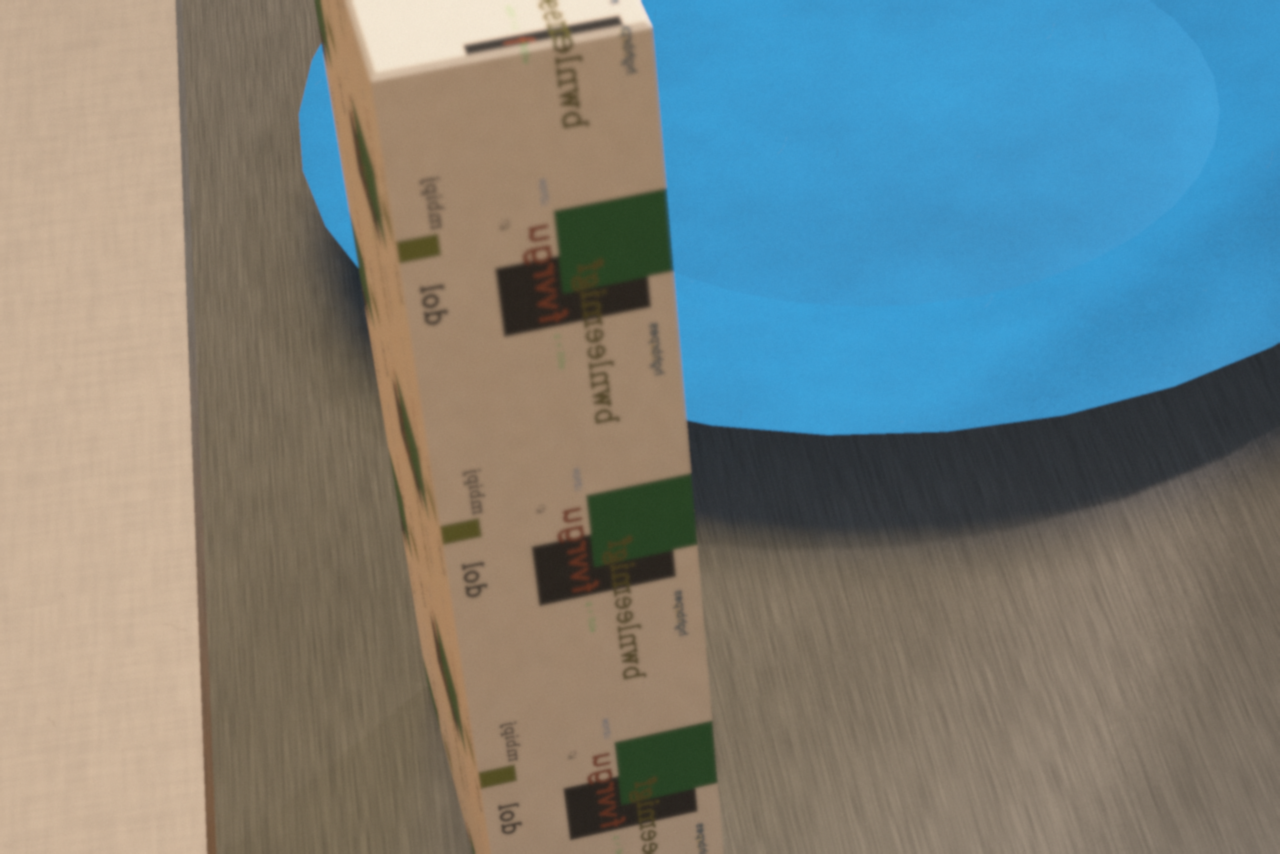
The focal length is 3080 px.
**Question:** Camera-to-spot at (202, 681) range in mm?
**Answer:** 582

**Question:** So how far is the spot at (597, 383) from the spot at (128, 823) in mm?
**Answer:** 1441

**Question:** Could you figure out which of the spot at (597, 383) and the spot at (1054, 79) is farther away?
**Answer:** spot at (1054, 79)

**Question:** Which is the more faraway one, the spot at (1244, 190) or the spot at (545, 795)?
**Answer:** spot at (1244, 190)

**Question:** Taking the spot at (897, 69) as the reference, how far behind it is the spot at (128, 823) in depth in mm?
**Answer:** 1105

